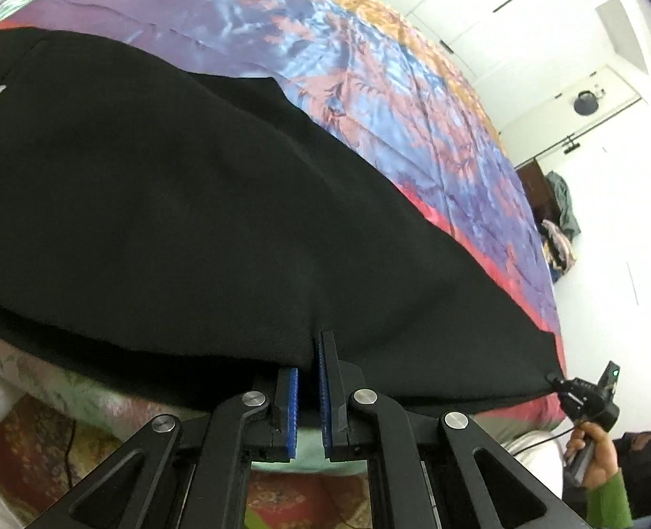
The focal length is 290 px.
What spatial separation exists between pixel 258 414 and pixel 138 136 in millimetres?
143

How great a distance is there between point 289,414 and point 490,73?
2745 mm

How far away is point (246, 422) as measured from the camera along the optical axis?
0.219ft

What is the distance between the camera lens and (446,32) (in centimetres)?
157.9

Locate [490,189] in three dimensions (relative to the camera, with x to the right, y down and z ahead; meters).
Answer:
(0.360, -0.161, 0.558)

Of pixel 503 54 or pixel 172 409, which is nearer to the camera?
pixel 172 409

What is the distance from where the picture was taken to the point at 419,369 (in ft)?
0.625

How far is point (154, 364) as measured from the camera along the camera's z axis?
11.4cm

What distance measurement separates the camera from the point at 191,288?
0.116 meters

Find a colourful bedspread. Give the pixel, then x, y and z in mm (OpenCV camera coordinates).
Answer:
[357, 68], at (55, -308, 392)

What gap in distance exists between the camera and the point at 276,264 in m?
0.147

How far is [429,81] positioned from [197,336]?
31.68 inches

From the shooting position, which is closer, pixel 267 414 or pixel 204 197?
pixel 267 414

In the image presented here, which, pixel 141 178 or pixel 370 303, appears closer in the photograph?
pixel 141 178

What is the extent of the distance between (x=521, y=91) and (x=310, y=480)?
327.3cm

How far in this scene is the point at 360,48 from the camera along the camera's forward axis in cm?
44.4

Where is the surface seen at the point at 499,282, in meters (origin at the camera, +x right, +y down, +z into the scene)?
(0.280, 0.028, 0.415)

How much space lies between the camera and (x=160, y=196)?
121 millimetres

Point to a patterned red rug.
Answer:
(33, 454)
